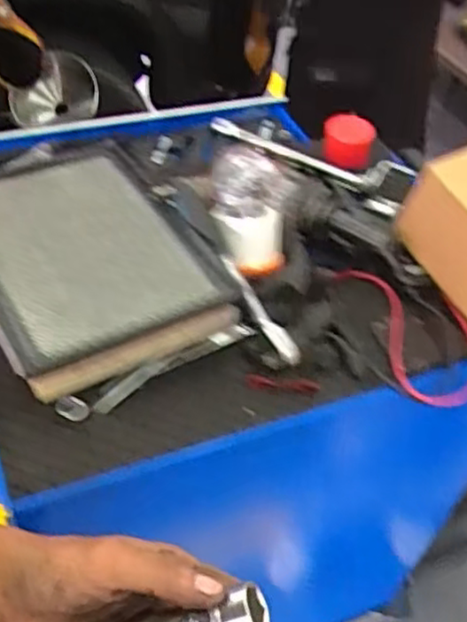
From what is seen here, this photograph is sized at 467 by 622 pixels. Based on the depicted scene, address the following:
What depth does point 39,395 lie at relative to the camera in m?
0.67

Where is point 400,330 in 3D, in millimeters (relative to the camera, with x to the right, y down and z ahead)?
(190, 23, 809)

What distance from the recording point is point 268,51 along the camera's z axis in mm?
1948

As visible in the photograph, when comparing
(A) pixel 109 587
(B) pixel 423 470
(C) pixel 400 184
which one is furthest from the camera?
(B) pixel 423 470

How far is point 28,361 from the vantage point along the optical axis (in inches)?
25.30

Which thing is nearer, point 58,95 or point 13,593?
point 13,593

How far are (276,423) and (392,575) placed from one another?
3.047 feet

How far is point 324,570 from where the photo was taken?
146.2 cm

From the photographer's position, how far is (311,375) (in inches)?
30.04

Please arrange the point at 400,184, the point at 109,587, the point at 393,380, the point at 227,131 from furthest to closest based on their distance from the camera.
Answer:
the point at 227,131 > the point at 400,184 > the point at 393,380 > the point at 109,587

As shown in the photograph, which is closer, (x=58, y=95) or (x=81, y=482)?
(x=81, y=482)

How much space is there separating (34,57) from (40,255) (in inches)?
32.07

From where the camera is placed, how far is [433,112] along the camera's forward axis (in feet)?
8.55

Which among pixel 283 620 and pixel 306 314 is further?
pixel 283 620

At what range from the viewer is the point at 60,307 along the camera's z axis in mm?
705

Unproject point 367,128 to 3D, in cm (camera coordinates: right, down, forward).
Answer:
(19.2, -26.1, 103.0)

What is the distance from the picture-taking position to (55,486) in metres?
0.65

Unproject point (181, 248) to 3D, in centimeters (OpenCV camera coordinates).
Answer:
(-5.7, -6.8, 78.0)

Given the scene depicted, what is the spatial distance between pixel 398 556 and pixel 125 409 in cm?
101.6

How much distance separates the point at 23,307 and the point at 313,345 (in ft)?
1.02

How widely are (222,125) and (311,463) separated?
0.64 m

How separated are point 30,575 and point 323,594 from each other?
3.829 feet

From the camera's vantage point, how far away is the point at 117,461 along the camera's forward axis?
671 mm
